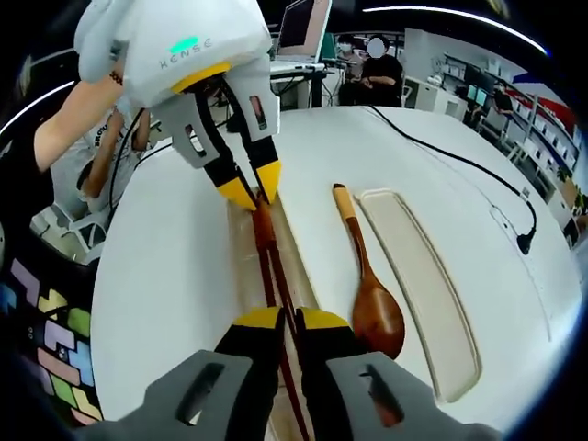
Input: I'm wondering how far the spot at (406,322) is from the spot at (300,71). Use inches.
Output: 18.0 in
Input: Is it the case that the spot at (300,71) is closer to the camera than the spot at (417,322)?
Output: no
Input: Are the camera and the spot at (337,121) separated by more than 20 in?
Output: no
